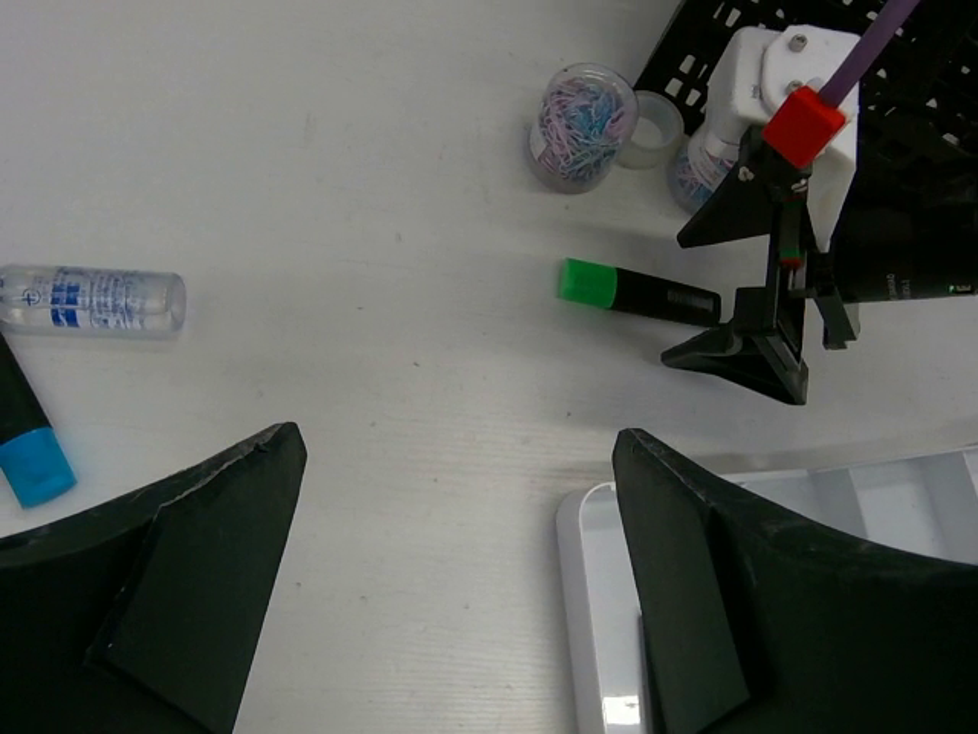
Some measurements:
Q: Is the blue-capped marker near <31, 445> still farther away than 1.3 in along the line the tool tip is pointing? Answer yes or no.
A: yes
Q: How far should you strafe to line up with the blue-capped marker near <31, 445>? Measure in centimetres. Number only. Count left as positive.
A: 21.5
